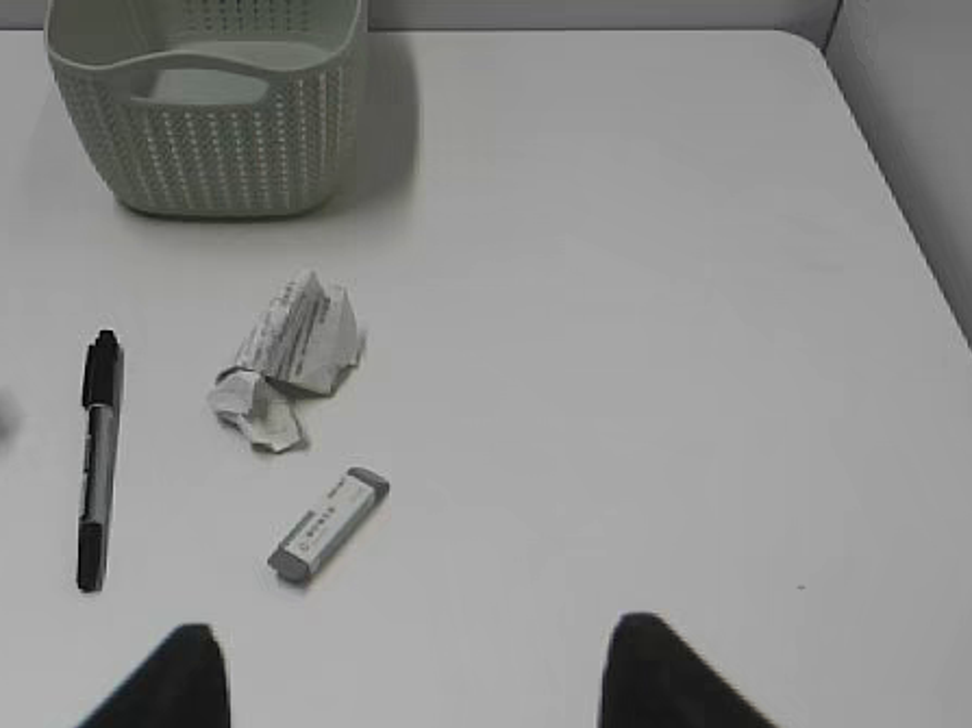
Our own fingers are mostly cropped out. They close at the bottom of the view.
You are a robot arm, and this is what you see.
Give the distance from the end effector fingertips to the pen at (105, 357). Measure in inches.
15.4 inches
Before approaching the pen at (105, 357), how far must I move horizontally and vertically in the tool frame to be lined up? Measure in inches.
left: 5.3 inches, down: 2.9 inches
